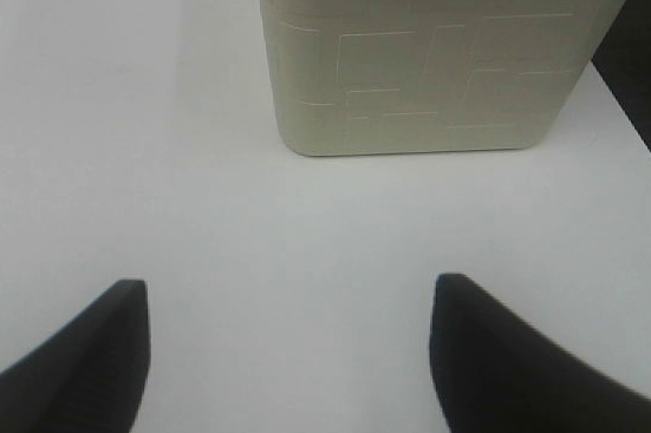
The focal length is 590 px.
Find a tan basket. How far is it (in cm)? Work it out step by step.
Pixel: (441, 57)
Opposite edges: (264, 30), (607, 30)
Apparent span = 607 - 264 = 343 px
Physical span: about 21.9 cm
Depth = focal length * physical span / apparent span = 590 * 21.9 / 343 = 37.7 cm
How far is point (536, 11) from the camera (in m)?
0.357
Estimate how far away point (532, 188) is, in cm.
44.8
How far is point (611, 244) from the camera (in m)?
0.415
